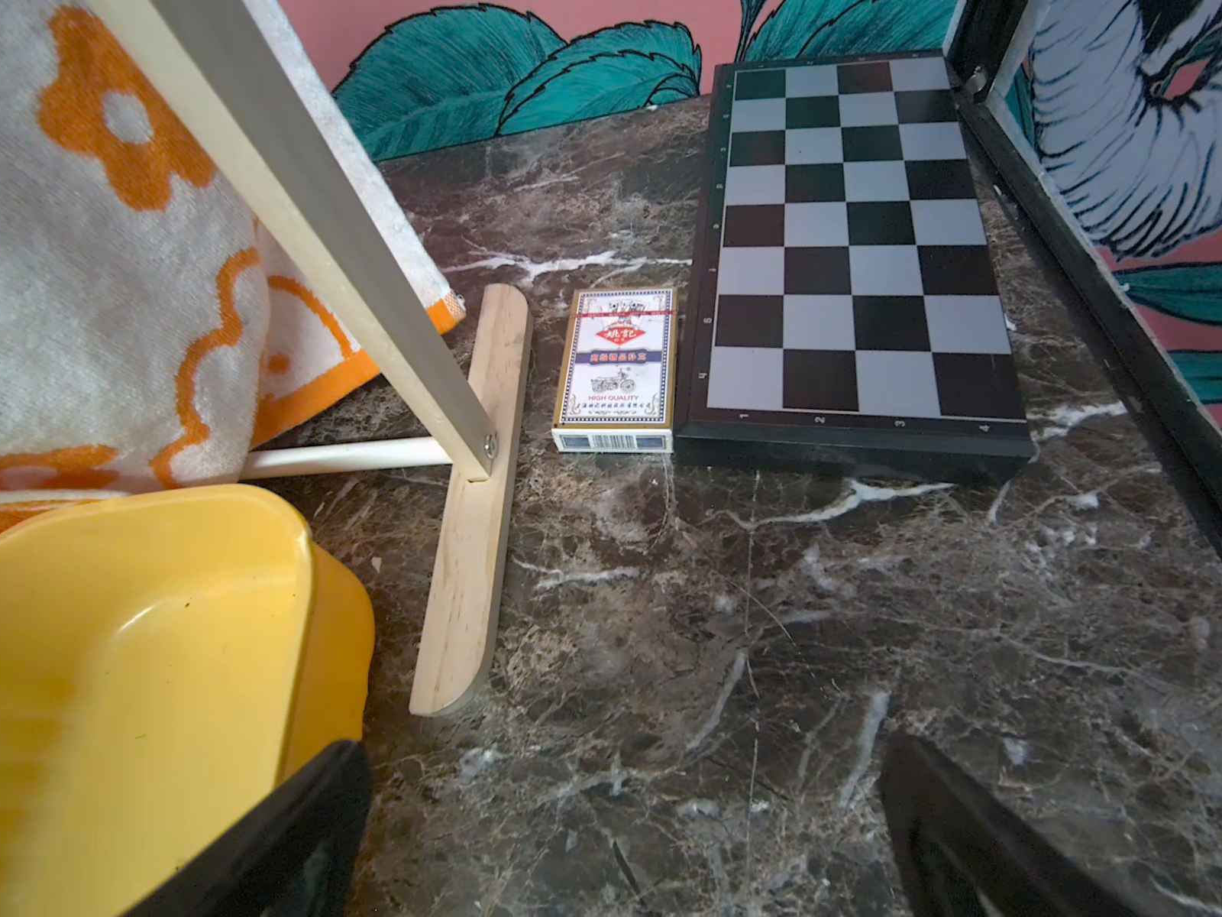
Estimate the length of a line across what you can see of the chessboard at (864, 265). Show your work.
True size ≈ 14.0 cm
Edges: (694, 264), (991, 267)
Size in pixels = sqrt((991 - 694)^2 + (267 - 264)^2) = 297 px
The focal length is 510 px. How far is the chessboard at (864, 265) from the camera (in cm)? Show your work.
Distance from the camera = focal length * true size / size in pixels = 510 * 14.0 / 297 = 24.0 cm
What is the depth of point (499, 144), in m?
0.390
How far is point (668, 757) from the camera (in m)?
0.198
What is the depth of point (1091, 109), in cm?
34.0
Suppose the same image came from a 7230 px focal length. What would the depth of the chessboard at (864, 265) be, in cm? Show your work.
Distance from the camera = focal length * true size / size in pixels = 7230 * 14.0 / 297 = 340.8 cm
